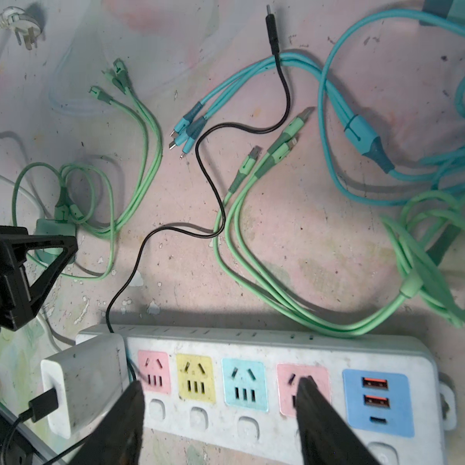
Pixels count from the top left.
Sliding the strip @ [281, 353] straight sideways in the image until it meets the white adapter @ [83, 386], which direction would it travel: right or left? Left.
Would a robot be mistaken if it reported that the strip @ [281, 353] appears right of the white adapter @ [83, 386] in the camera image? No.
